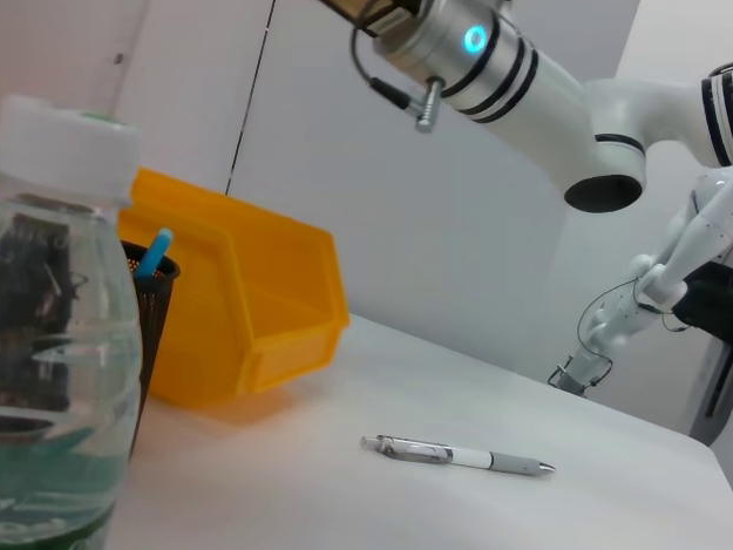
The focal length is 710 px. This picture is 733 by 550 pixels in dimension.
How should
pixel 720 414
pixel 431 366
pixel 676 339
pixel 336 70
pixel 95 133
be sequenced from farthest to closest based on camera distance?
pixel 676 339 → pixel 720 414 → pixel 336 70 → pixel 431 366 → pixel 95 133

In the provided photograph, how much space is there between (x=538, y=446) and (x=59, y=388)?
47.0cm

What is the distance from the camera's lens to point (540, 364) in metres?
2.223

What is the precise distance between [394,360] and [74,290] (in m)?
0.540

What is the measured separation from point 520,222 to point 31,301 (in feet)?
2.295

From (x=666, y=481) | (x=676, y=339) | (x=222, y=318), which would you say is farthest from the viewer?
(x=676, y=339)

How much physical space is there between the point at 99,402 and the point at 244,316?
241 mm

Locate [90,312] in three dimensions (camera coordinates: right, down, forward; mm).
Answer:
(-65, 9, 169)

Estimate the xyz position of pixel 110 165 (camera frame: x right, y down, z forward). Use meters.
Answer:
(-0.058, -0.025, 0.163)

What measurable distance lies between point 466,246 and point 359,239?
0.414 feet

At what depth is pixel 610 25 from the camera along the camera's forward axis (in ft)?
2.504

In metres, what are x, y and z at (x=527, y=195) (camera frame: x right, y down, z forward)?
(0.180, -0.090, 0.806)

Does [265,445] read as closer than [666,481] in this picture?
Yes

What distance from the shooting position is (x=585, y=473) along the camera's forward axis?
54.6 cm

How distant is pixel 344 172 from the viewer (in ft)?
2.767

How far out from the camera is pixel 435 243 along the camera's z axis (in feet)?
2.735

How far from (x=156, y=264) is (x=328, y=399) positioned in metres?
0.230

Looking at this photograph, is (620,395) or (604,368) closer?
(604,368)

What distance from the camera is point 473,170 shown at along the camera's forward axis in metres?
0.813

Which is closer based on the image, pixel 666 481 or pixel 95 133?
pixel 95 133

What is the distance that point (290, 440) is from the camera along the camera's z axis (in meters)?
0.453

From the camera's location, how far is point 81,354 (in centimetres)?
16.8

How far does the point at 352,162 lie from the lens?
0.839m
